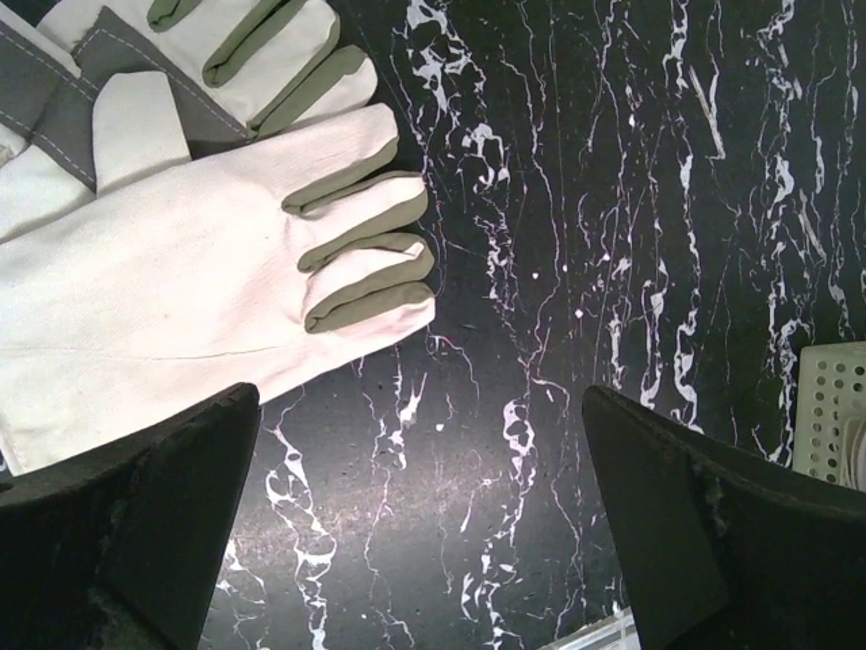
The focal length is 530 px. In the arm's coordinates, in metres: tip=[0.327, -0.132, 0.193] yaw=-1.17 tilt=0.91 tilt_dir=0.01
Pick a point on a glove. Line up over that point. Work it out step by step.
Glove: at (245, 264)
Spot straight below the gripper: (292, 347)
Offset right in the picture ≈ -0.026 m
Offset up in the picture ≈ 0.046 m
Picture right, in the arm's axes = (cos(yaw), sin(yaw)) = (cos(-1.17), sin(-1.17)) = (0.390, -0.921)
Picture up, in the arm's axes = (-sin(yaw), cos(yaw)) = (0.921, 0.390)
Move = offset right * picture right + offset up * picture up = -0.026 * (0.390, -0.921) + 0.046 * (0.921, 0.390) = (0.032, 0.042) m
New position = tip + move = (0.327, -0.132) + (0.032, 0.042) = (0.359, -0.090) m
Distance to move = sqrt(0.032^2 + 0.042^2) = 0.053 m
Lined up to begin with (within 0.02 m)? 0.053 >= 0.02, so no
